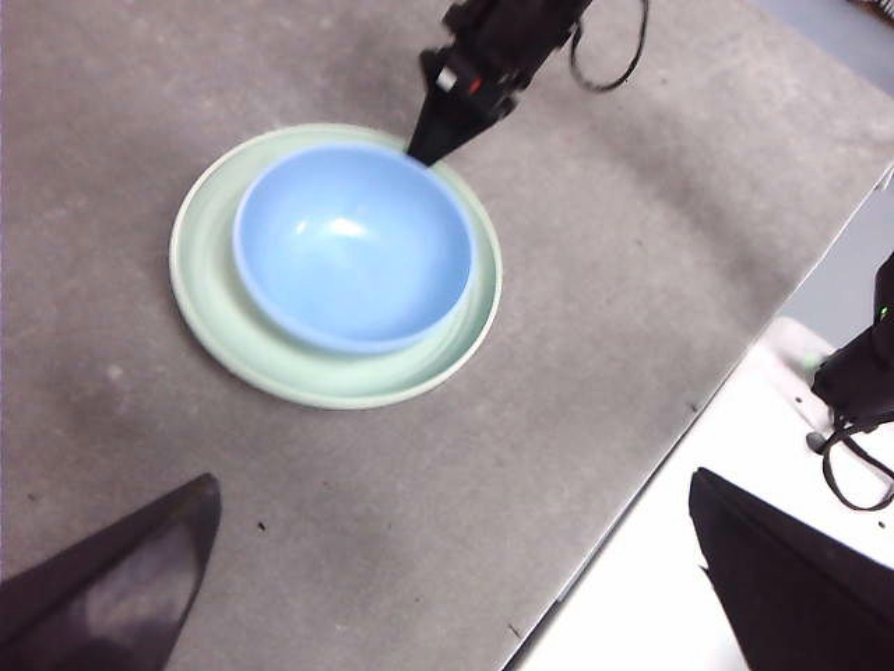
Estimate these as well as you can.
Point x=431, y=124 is 9.0 cm above the table.
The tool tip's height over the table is 26.6 cm.
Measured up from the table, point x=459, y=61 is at 13.7 cm.
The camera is 38.2 cm above the table.
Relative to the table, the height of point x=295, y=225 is 3.3 cm.
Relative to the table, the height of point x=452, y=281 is 3.4 cm.
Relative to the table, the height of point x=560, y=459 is 0.0 cm.
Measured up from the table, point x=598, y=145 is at 0.0 cm.
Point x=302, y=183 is 5.3 cm above the table.
